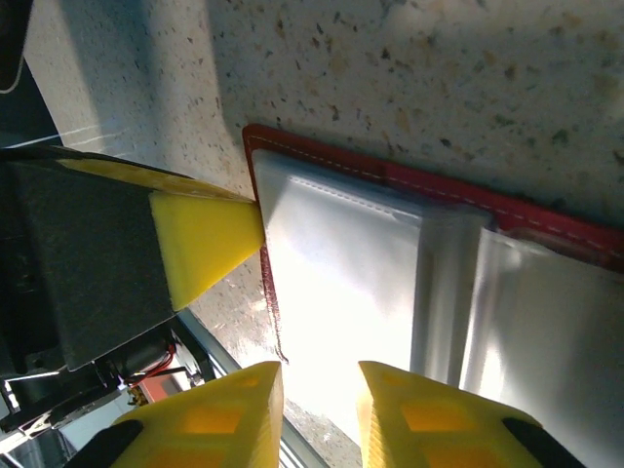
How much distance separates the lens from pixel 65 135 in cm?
44.5

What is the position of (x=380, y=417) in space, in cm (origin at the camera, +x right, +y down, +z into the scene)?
(1.1, 3.0, 6.4)

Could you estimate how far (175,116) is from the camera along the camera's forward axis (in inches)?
6.55

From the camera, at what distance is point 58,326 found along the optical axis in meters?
0.104

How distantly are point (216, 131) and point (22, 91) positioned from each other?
51.3cm

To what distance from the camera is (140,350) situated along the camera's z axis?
383 mm

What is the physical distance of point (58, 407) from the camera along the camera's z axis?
0.324 metres

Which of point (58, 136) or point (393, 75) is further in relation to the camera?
point (58, 136)

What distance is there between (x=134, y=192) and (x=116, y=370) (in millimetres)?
336

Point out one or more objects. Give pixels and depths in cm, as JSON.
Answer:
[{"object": "glaring sleeves", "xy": [341, 253], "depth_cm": 9.6}]

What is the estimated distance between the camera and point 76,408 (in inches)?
13.14

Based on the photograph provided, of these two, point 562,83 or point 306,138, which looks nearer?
point 562,83

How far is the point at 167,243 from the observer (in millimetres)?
106

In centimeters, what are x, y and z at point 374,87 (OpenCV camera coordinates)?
(1.3, -3.1, 7.8)

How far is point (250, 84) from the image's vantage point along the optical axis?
0.368ft

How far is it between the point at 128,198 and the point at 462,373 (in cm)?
9.5

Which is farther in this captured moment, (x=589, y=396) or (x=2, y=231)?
(x=2, y=231)

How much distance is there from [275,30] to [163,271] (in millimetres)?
70
